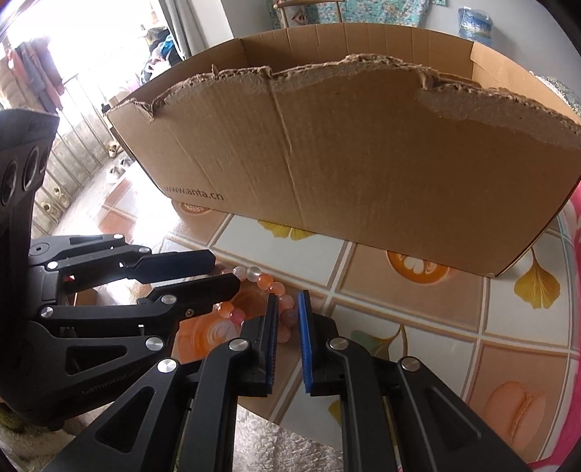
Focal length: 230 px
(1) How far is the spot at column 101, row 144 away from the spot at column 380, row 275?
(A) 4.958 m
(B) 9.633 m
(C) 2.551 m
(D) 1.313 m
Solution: C
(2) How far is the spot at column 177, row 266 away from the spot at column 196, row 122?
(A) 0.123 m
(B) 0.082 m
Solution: B
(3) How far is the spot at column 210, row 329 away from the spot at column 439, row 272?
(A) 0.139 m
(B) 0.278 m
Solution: A
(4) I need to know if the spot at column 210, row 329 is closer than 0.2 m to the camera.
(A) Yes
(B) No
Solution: A
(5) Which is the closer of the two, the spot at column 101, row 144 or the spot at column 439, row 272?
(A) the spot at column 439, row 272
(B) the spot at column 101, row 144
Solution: A
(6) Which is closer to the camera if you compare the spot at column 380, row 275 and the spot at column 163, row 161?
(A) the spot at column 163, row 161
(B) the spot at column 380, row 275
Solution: B
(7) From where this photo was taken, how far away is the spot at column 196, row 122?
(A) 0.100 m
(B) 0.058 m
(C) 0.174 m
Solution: A
